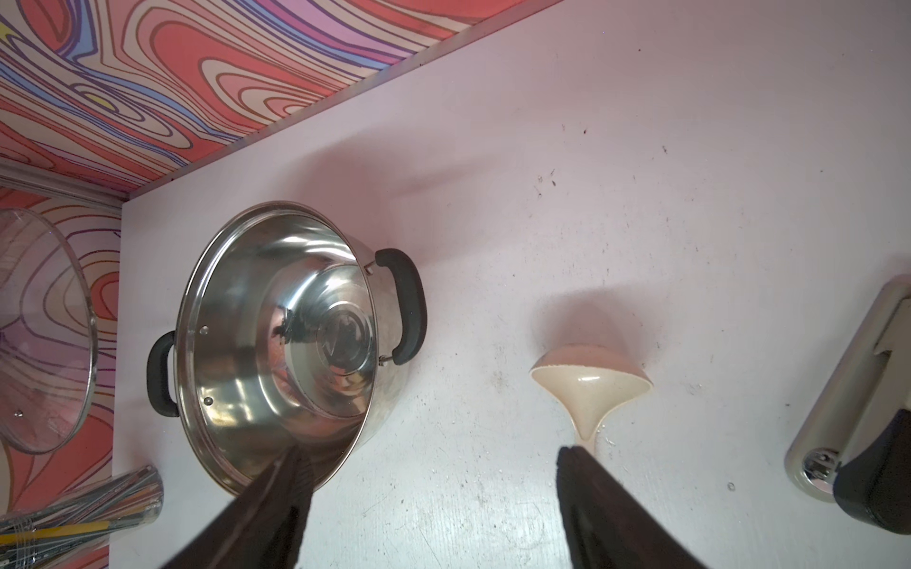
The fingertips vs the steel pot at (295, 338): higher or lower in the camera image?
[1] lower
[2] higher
1
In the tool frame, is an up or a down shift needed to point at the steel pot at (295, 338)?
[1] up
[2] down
2
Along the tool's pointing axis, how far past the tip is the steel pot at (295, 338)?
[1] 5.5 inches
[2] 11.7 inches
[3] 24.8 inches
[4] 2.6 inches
2
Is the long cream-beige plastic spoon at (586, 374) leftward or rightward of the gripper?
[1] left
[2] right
2
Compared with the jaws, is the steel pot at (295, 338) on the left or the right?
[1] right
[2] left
2
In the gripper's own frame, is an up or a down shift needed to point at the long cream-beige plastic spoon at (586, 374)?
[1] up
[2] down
2
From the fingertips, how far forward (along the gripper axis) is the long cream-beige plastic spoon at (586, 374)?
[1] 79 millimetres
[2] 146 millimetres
2
